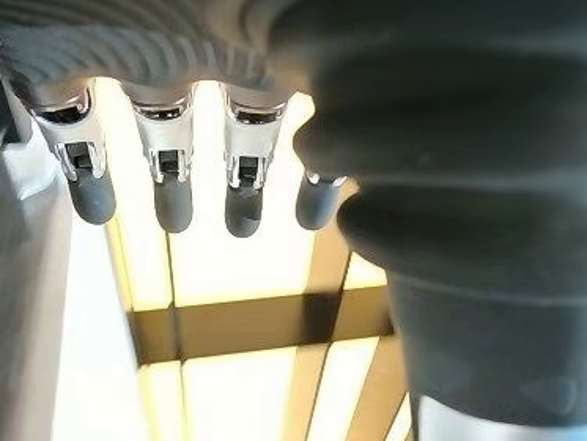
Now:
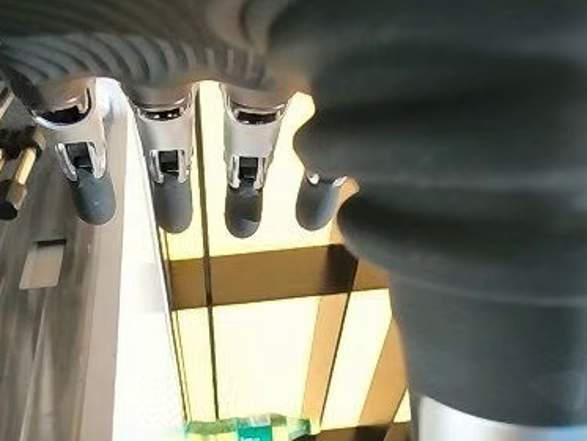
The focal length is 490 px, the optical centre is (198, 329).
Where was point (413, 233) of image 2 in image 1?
on the gripper
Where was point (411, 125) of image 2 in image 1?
on the gripper
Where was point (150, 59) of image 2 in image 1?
on the gripper
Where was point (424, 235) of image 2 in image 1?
on the gripper
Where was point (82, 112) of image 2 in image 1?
on the gripper
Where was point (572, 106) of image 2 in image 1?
on the gripper
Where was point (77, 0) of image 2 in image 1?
on the gripper
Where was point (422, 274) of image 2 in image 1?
on the gripper
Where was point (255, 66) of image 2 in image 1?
on the gripper
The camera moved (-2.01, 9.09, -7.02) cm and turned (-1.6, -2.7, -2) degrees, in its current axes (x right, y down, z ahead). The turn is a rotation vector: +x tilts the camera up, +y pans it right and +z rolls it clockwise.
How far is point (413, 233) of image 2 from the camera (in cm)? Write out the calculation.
In image 1: it moves with the camera, so can't triangulate
Depth by eye ≈ 6.5 cm
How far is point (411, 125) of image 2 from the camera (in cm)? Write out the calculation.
In image 1: it moves with the camera, so can't triangulate
Depth by eye ≈ 5.7 cm
